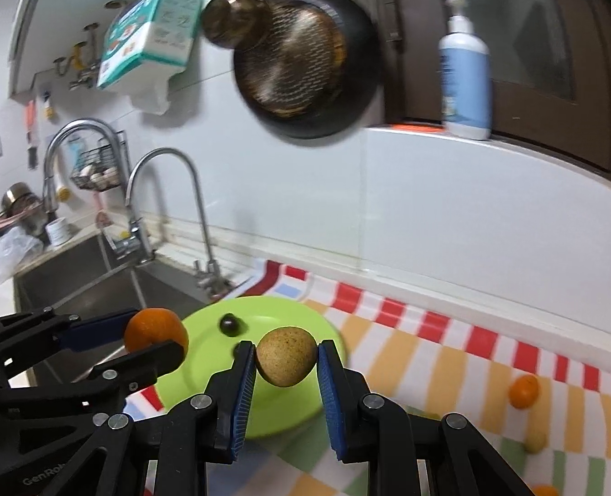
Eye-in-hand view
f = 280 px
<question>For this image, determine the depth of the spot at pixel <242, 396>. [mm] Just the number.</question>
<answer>80</answer>
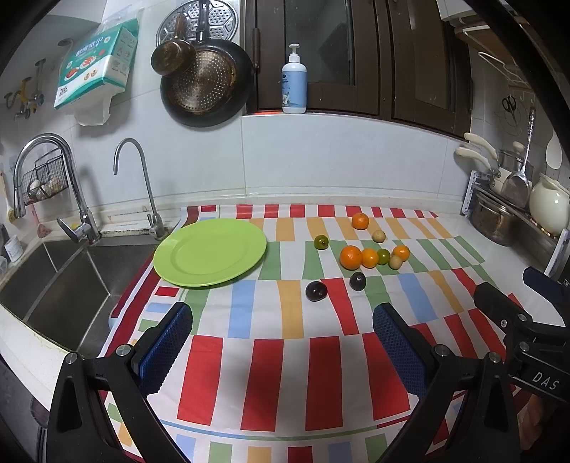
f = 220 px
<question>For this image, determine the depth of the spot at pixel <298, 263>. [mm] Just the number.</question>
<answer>384</answer>
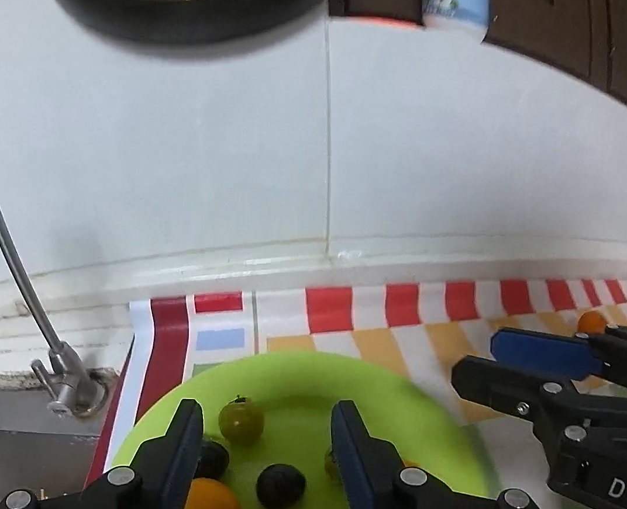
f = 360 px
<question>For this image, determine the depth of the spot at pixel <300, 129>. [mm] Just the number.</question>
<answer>264</answer>
